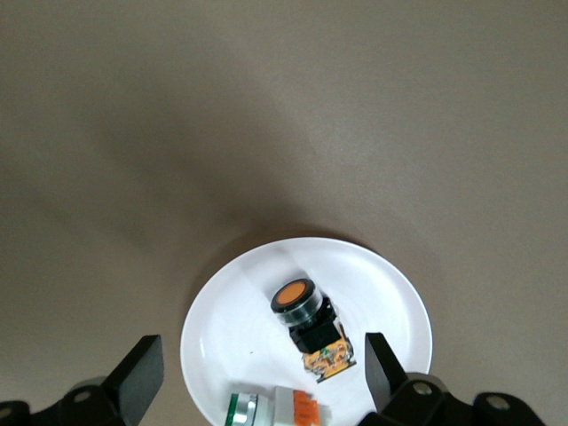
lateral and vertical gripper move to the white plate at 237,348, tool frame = left 2.6 cm, then down 5.5 cm
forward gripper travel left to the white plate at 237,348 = 9.5 cm
